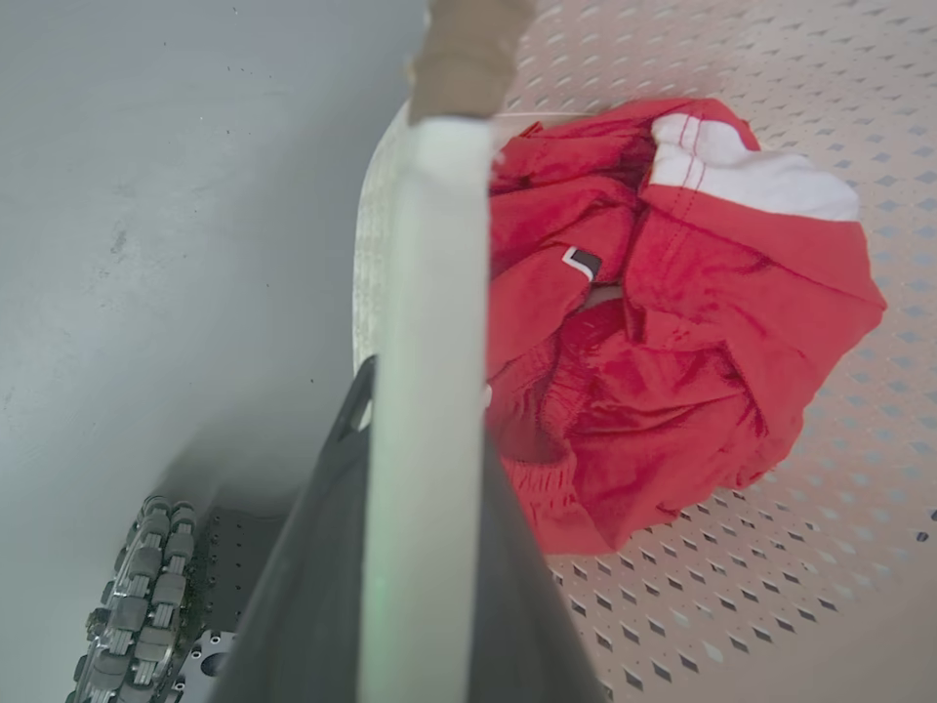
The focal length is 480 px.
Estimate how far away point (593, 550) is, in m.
0.226
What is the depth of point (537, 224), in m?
0.211
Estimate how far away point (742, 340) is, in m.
0.198
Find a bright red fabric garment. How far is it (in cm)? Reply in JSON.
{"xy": [657, 321], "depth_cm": 19.6}
